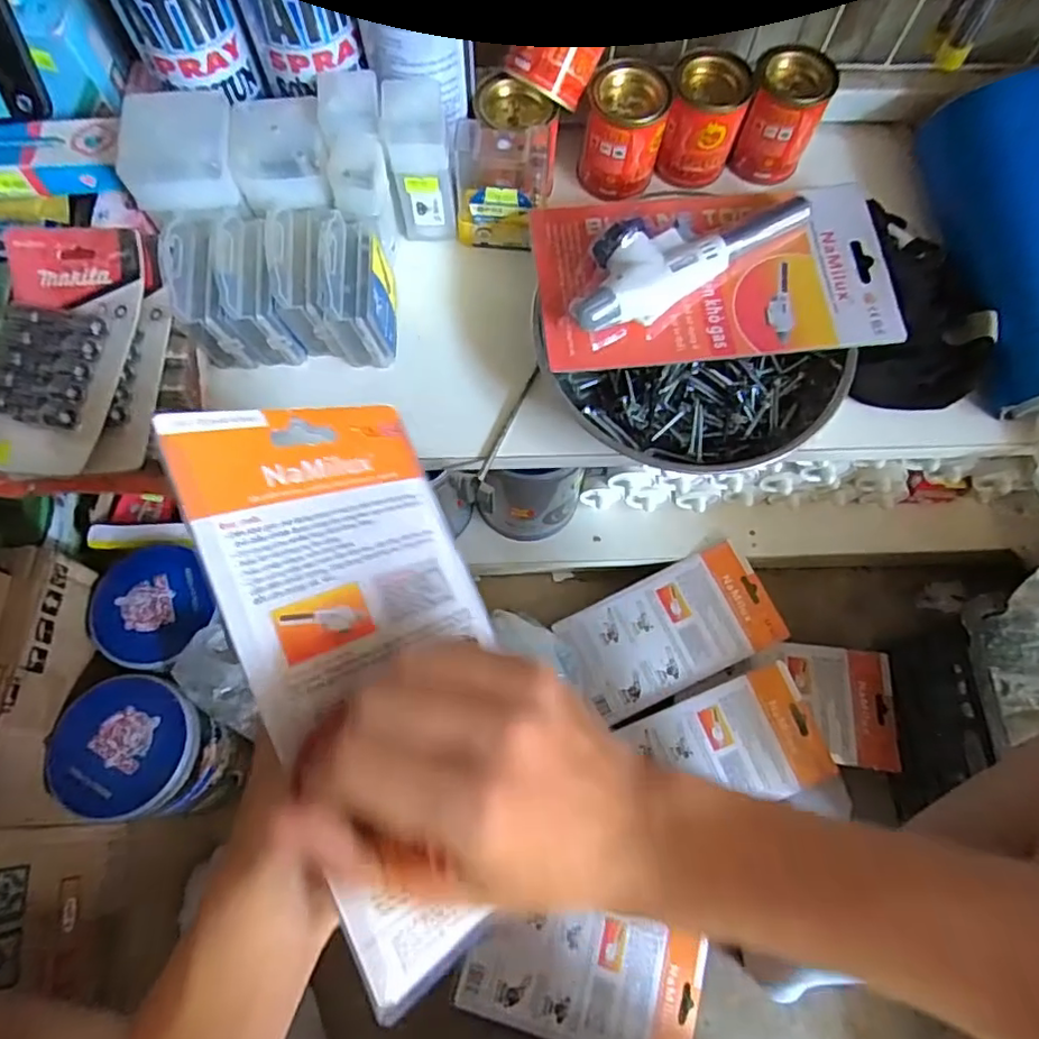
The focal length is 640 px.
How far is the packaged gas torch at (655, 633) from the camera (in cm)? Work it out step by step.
Edge pixels: (569, 679), (762, 583)
True span: about 22.9 cm
Apparent span = sqrt((762 - 569)^2 + (679 - 583)^2) = 216 px
Distance from the camera = focal length * true span / apparent span = 640 * 22.9 / 216 = 67.9 cm
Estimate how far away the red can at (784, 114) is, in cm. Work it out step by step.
Edge pixels: (811, 47), (744, 180)
True span: about 10.6 cm
Apparent span = sqrt((811 - 744)^2 + (180 - 47)^2) = 149 px
Distance from the camera = focal length * true span / apparent span = 640 * 10.6 / 149 = 45.5 cm
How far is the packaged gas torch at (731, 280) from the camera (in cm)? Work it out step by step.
Edge pixels: (538, 294), (887, 263)
True span: about 22.0 cm
Apparent span = sqrt((887 - 538)^2 + (294 - 263)^2) = 350 px
Distance from the camera = focal length * true span / apparent span = 640 * 22.0 / 350 = 40.2 cm
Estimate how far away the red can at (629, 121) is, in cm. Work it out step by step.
Edge pixels: (633, 60), (615, 201)
True span: about 9.9 cm
Apparent span = sqrt((633 - 615)^2 + (201 - 60)^2) = 142 px
Distance from the camera = focal length * true span / apparent span = 640 * 9.9 / 142 = 44.6 cm
